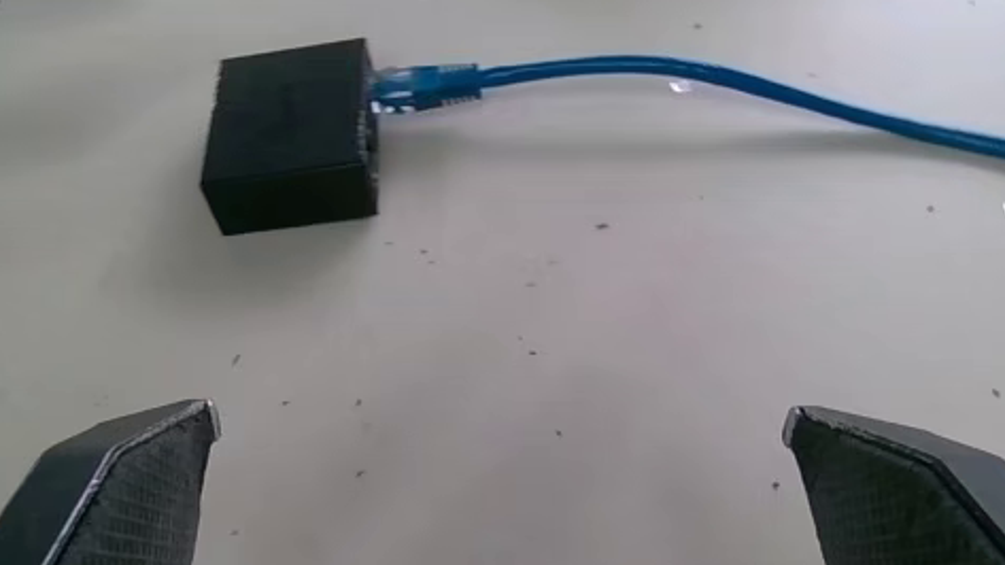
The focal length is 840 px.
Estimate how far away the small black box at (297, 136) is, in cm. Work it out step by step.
Physical span ≈ 4.6 cm
Edges: (206, 148), (374, 127)
Span in the image = √((374 - 206)² + (148 - 127)²) = 169 px
Depth = focal length × physical span / span in the image = 840 × 4.6 / 169 = 22.9 cm
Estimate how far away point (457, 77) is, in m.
0.247
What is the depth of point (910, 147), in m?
0.225
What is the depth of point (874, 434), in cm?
8.6
